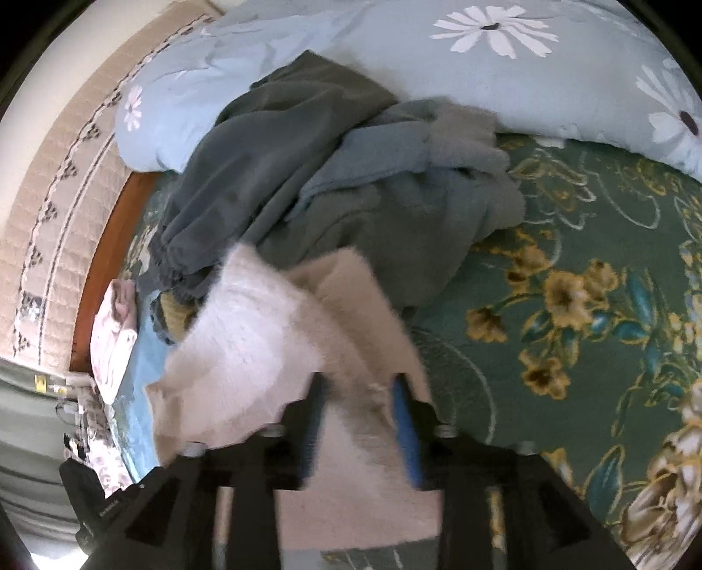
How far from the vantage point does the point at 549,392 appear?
141 millimetres

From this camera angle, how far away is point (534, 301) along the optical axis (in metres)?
0.16

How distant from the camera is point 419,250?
0.18 metres

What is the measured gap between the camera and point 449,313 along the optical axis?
191mm

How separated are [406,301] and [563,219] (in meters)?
0.15

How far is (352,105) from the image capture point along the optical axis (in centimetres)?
18.0

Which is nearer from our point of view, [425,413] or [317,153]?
[425,413]

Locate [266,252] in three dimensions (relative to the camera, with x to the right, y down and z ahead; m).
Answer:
(-0.080, -0.046, 0.225)

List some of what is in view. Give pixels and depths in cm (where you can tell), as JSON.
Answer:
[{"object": "pale blue daisy-print pillow", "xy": [483, 66]}, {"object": "dark grey garment", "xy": [285, 176], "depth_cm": 19.9}, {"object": "green floral bedspread", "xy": [571, 285], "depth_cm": 15.0}]

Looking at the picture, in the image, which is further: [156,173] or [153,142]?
[156,173]

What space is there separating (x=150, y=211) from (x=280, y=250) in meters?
0.77

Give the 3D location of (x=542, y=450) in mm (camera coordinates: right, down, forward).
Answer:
(127, 100, 130)

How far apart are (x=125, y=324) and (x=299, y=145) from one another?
0.59 meters

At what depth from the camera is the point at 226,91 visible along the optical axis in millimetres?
376

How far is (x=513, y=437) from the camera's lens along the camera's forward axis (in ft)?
0.47

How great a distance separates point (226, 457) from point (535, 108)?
1.043 ft

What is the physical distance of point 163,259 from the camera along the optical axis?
0.24 meters

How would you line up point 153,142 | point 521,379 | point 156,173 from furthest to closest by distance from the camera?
point 156,173 → point 153,142 → point 521,379
